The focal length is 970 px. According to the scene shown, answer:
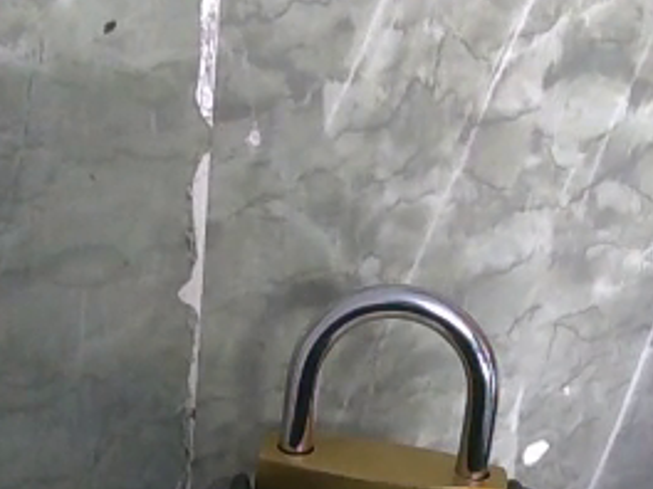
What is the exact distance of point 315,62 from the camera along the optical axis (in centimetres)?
15.5

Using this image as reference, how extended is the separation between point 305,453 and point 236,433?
0.019 meters

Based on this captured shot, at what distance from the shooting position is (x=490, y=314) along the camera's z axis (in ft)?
0.613

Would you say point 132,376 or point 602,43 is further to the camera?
point 602,43

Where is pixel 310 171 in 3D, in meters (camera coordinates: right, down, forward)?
(-0.002, -0.011, 0.157)

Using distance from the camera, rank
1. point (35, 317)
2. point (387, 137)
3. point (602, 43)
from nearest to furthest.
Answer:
point (35, 317) → point (387, 137) → point (602, 43)

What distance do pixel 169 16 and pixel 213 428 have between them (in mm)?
61

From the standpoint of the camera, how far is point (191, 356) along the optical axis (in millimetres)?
148

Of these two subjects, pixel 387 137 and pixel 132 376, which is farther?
pixel 387 137

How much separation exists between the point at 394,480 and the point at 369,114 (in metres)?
0.061

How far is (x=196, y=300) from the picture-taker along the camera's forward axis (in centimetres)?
14.7

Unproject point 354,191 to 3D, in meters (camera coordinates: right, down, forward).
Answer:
(0.005, -0.008, 0.163)

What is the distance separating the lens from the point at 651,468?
0.759 feet

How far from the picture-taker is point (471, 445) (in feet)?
0.444

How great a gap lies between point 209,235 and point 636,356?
0.118m

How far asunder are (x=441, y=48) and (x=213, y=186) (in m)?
0.049

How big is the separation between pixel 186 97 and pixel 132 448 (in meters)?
0.051

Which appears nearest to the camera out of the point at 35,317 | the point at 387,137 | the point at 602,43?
the point at 35,317

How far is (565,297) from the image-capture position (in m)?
0.200

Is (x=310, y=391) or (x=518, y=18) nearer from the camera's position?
(x=310, y=391)

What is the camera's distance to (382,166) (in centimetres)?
16.5

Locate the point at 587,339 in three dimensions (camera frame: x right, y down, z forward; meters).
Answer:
(0.057, 0.021, 0.207)

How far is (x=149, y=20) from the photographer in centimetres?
13.8
